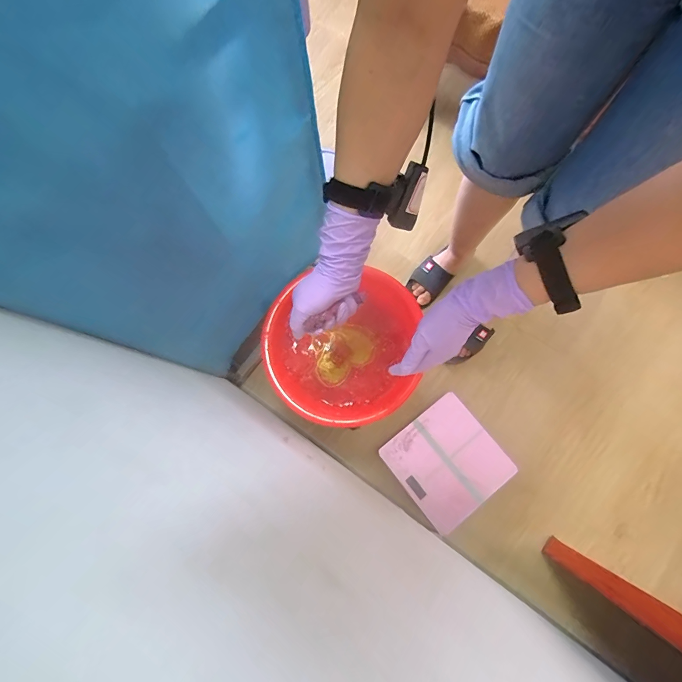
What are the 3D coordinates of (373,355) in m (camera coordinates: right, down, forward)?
(0.065, 0.029, 0.706)

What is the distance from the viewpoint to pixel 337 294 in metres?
0.423

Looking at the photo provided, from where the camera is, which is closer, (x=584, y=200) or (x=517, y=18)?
(x=517, y=18)

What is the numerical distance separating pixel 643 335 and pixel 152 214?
4.041ft

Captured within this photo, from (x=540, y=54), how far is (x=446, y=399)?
733 millimetres

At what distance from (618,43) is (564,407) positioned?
83.3 cm

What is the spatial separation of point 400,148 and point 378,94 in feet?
0.179

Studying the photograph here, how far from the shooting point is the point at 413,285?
1.016 metres

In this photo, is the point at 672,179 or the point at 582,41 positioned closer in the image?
the point at 672,179

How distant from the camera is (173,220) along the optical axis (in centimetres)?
43.8

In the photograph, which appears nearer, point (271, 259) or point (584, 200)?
point (584, 200)

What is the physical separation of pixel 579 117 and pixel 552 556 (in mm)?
910

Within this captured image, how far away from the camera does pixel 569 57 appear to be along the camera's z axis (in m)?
0.409

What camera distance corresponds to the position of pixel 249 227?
0.584m

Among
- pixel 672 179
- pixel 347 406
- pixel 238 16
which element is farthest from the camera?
pixel 347 406

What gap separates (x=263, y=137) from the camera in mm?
464

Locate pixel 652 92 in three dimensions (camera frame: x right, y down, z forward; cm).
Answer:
(34.2, -27.3, 38.7)

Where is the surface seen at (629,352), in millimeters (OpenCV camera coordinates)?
(818, 32, 997)

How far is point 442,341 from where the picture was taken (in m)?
0.403

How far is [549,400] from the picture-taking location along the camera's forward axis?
95.5 centimetres

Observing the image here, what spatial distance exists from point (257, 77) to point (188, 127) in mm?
102

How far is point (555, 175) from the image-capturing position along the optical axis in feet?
1.839

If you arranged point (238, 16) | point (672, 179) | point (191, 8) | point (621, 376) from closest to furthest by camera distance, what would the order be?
point (672, 179) < point (191, 8) < point (238, 16) < point (621, 376)
